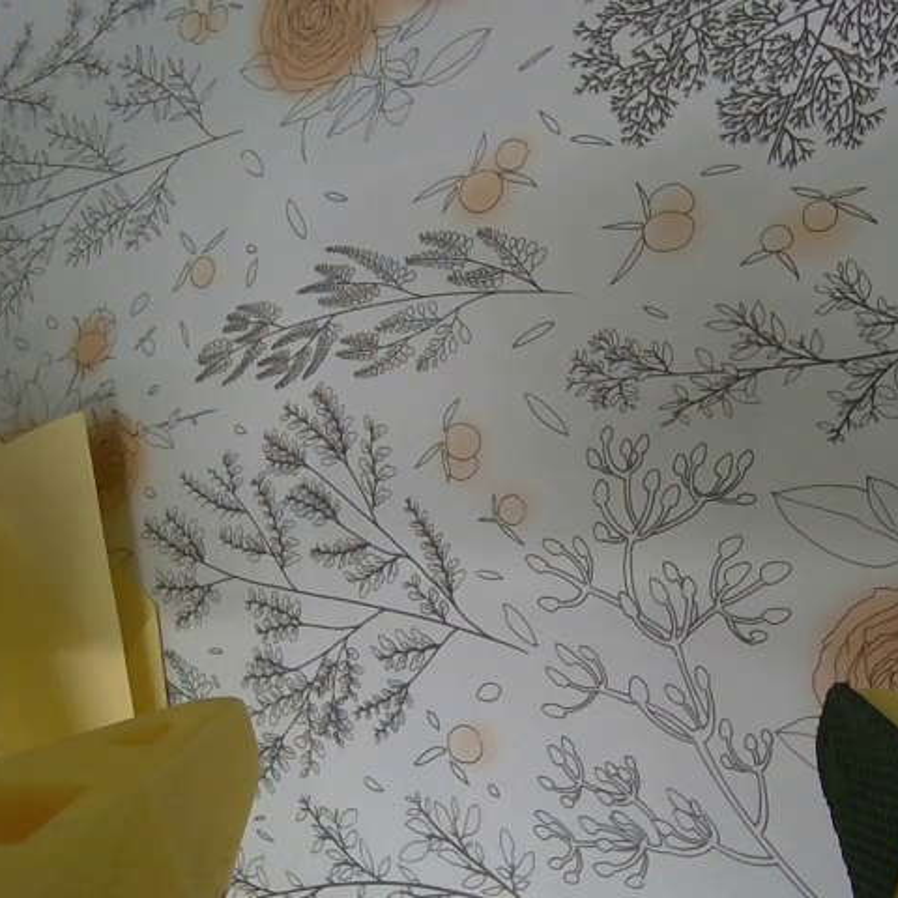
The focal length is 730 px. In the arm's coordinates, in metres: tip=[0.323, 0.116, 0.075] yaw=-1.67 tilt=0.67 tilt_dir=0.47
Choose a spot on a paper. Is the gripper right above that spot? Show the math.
Paper: pixel (23, 580)
Where the gripper would land: (660, 651)
Offset right in the picture ≈ -0.187 m
Offset up in the picture ≈ 0.014 m
Picture right, in the arm's axes = (cos(yaw), sin(yaw)) = (cos(-1.67), sin(-1.67)) = (-0.099, -0.995)
Picture up, in the arm's axes = (-sin(yaw), cos(yaw)) = (0.995, -0.099)
Move = offset right × picture right + offset up × picture up = -0.187 × (-0.099, -0.995) + 0.014 × (0.995, -0.099) = (0.032, 0.185) m
Target = tip + move = (0.323, 0.116) + (0.032, 0.185) = (0.355, 0.301) m
Length of the move = √(0.032² + 0.185²) = 0.188 m
Lined up (within 0.02 m)? 0.188 ≥ 0.02, so no
